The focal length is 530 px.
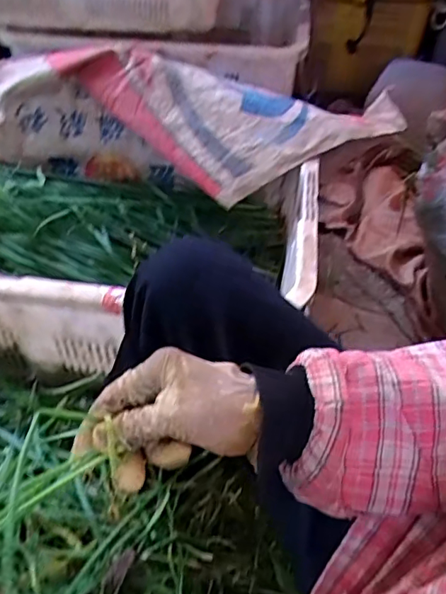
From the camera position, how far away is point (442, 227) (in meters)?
0.904

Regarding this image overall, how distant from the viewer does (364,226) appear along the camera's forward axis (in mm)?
1201

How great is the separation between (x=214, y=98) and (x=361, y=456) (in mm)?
590

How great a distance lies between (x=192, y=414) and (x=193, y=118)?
0.591 meters

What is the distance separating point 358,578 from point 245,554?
0.819 feet

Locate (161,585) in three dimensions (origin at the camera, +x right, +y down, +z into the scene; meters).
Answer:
(-0.056, 0.266, 0.480)

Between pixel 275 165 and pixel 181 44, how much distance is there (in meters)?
0.492

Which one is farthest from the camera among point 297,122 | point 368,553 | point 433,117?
point 433,117

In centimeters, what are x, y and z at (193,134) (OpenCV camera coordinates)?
(-4.3, -23.3, 78.1)

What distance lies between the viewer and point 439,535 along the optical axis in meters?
0.368

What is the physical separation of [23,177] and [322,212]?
2.263 ft

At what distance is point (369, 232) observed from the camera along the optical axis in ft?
3.920

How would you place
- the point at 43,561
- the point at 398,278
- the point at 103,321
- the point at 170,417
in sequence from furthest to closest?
1. the point at 398,278
2. the point at 103,321
3. the point at 43,561
4. the point at 170,417

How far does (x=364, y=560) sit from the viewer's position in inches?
14.75

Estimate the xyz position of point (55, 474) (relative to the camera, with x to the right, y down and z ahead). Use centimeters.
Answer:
(-10.3, 11.0, 32.3)

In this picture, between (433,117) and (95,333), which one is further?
(433,117)

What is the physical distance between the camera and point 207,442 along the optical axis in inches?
12.66

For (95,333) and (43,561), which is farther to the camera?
(95,333)

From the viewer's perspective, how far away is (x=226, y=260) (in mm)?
459

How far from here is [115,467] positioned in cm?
32.7

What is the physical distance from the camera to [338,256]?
116.8 cm

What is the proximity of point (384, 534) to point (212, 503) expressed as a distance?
0.257 m

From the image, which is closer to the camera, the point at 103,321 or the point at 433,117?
the point at 103,321
